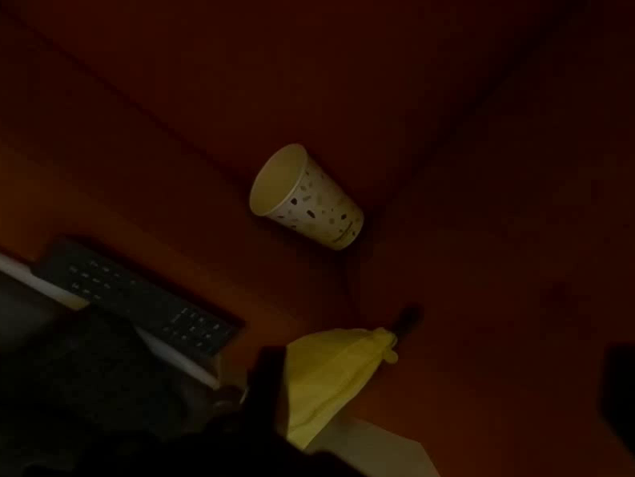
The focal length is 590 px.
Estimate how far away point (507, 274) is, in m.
0.540
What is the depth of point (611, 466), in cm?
45.2
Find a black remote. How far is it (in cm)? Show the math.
Pixel: (73, 267)
Opposite edges: (44, 254), (226, 343)
Apparent size = √((226 − 44)² + (343 − 254)²) = 203 px
Physical size ≈ 16.6 cm
Distance from the camera = focal length × physical size ÷ apparent size = 590 × 16.6 ÷ 203 = 48.2 cm
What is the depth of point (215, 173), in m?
0.646
